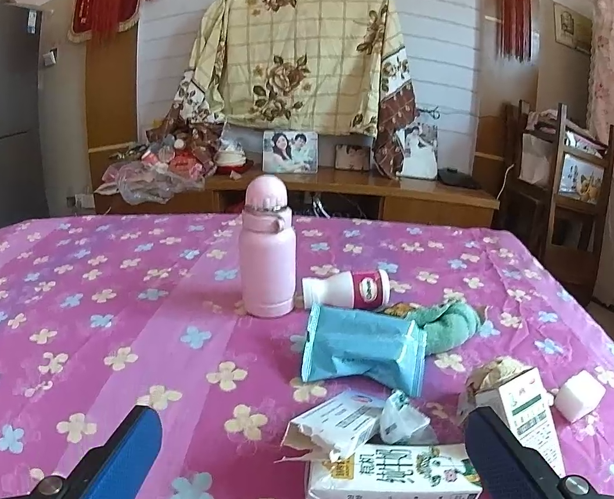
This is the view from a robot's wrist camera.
Measure how much further back pixel (496, 52) is relative to pixel (540, 364). Answer in feet. Answer in JSON. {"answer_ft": 3.7}
Pick the nearer of pixel (588, 258) and pixel (139, 404). Answer in JSON. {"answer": "pixel (139, 404)"}
Could you estimate how far pixel (376, 85) is from the camera? Answer in feet. Answer in JSON. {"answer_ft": 4.7}
Guess how far pixel (417, 10) is from the lens. Answer in feet. Answer in JSON. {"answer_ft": 4.7}
How much distance separates the camera from pixel (155, 51)? Answer in feet. Answer in JSON. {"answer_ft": 5.1}
How far are pixel (588, 258) and pixel (540, 364) from each other? Answer in feet. Answer in JSON. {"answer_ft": 4.5}
